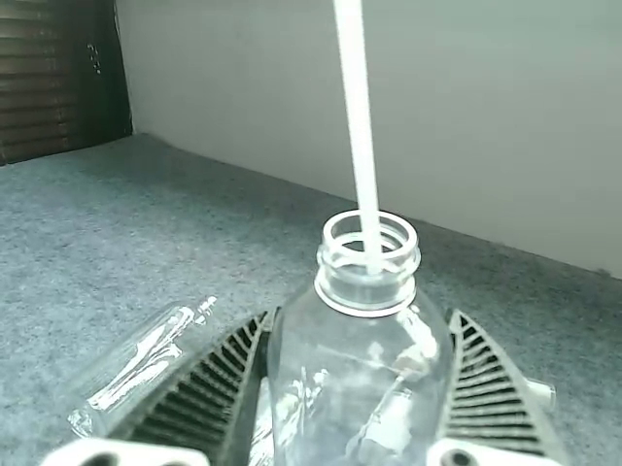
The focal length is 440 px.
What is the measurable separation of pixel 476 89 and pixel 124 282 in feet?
1.181

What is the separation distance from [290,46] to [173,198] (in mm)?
222

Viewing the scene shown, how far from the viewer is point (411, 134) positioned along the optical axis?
46.6cm

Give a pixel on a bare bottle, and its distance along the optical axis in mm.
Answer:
(145, 370), 264 mm

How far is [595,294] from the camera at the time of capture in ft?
1.242

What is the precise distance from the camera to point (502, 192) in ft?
1.435

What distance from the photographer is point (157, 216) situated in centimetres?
47.7

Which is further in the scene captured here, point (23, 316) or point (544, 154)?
point (544, 154)

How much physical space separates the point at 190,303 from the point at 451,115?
0.995 feet

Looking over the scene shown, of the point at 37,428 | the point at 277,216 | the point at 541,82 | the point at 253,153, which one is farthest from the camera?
the point at 253,153

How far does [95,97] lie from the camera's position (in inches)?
25.93

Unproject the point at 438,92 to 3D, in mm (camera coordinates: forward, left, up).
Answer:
(434, -115, 140)

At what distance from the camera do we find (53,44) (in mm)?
594

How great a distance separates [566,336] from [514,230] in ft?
0.458

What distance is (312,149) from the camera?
1.777ft

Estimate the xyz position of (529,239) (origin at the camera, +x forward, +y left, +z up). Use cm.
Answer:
(44.1, -20.7, -0.6)

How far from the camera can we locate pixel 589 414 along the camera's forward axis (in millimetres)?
269

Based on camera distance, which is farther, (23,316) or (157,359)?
(23,316)
